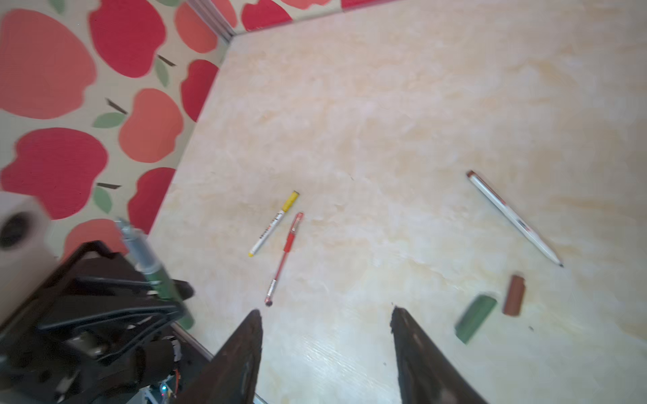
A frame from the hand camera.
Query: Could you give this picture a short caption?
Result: Pens and small colourful pieces scattered across a light table, seen from a robot's gripper.
Query: Give me the range from the camera to the red pen near (x=285, y=255).
Result: around 39.4 cm
Query: I'm checking: the spot at (x=541, y=154) further than 10 cm from the camera?
Result: yes
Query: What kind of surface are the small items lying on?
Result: They are lying on a pale, beige tabletop with a subtle mottled pattern.
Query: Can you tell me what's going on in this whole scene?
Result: A few pens and markers, along with a small green piece and a small brown piece, are spread out on a light-coloured table. Two dark gripper fingers reach in from the bottom, and a blurry black mechanism on the left appears to hold a green, pen-like object. Behind the table's edge is a surface with a red and coral apple pattern.
